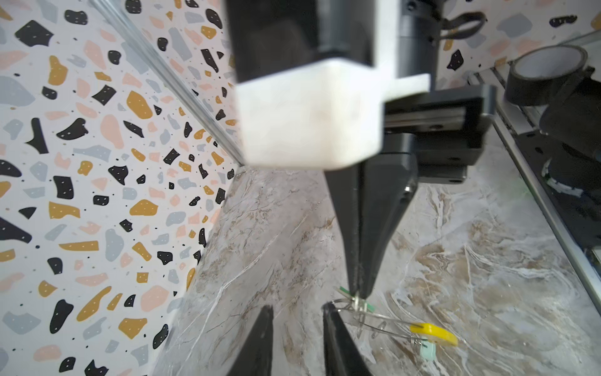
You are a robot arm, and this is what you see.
Depth estimate for point (423, 131), please. Use cm. Round it. Return JSON.
=> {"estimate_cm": 11}
Now determine: point (387, 325) or point (450, 113), which is farther from the camera? Return JSON.
=> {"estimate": "point (387, 325)"}
From this vantage point, how far off is point (502, 60) (cm)? Round it. Return JSON.
=> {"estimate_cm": 47}
How far into the scene is point (434, 18), counting from the camera (cm)? Round it. Return JSON.
=> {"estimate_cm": 12}
How far is point (439, 205) from where the picture was taken (cm)? Round it. Return JSON.
=> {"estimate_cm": 38}
camera to point (529, 197) distance pls
Use cm. Round it. Return JSON.
=> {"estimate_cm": 32}
